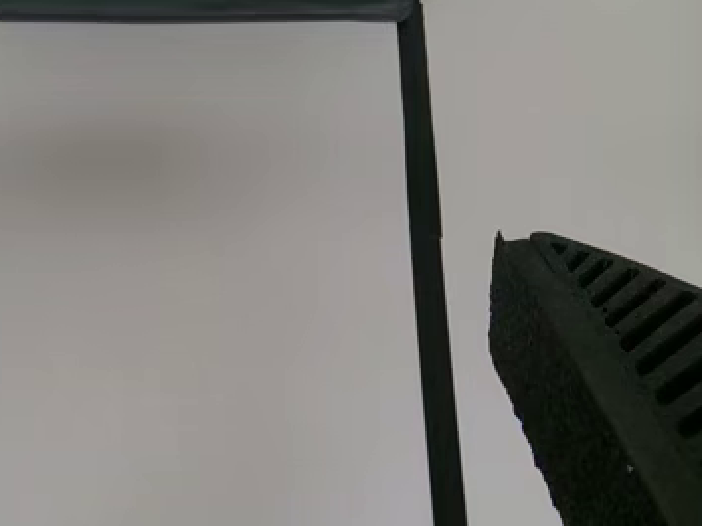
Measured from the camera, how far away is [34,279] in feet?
1.43

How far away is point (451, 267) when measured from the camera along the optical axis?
47.0 centimetres

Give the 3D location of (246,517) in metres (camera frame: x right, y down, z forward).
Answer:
(-0.055, 0.130, 0.406)

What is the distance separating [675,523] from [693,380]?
0.069 ft

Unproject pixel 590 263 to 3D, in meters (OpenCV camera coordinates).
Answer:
(0.031, 0.000, 0.106)

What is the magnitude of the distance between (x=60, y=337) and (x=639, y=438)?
0.40 metres

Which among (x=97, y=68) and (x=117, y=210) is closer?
(x=117, y=210)

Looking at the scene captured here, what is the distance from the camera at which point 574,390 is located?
0.293 feet

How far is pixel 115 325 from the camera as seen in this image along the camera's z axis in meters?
0.43

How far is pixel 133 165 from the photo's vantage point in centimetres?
47.0

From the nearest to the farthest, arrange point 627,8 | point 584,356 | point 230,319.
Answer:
point 584,356
point 230,319
point 627,8

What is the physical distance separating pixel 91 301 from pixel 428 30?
28.8 centimetres

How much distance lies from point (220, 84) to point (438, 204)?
0.16 metres

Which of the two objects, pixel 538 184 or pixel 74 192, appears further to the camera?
pixel 538 184

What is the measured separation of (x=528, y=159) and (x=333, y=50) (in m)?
0.15

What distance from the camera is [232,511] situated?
0.41 meters

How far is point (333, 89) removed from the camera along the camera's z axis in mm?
506

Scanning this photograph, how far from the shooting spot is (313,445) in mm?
423

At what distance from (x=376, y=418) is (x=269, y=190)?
149mm

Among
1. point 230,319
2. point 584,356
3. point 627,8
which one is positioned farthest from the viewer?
point 627,8

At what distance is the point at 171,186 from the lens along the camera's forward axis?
0.47 m

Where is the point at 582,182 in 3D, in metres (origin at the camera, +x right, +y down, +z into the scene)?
(0.146, -0.051, 0.502)

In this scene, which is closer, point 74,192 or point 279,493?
point 279,493
